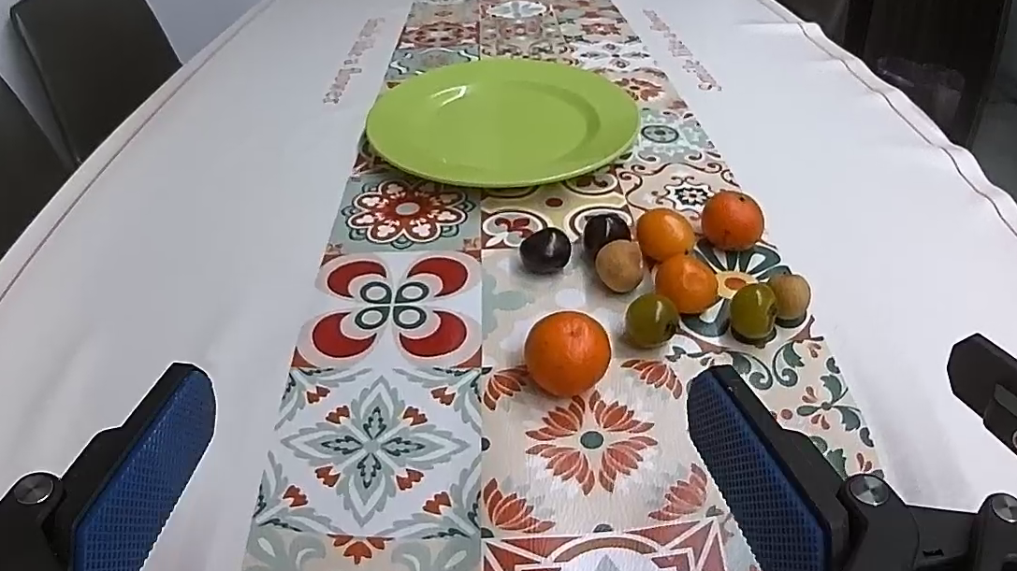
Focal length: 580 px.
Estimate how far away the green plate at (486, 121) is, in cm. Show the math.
Actual size ≈ 21.6 cm
Edge pixels: (367, 122), (637, 122)
Size in pixels = 637 - 367 = 270 px
Depth = focal length · actual size / size in pixels = 580 · 21.6 / 270 = 46.4 cm
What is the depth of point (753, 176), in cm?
39.8
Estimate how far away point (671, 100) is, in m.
0.51
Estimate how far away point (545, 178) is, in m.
0.37
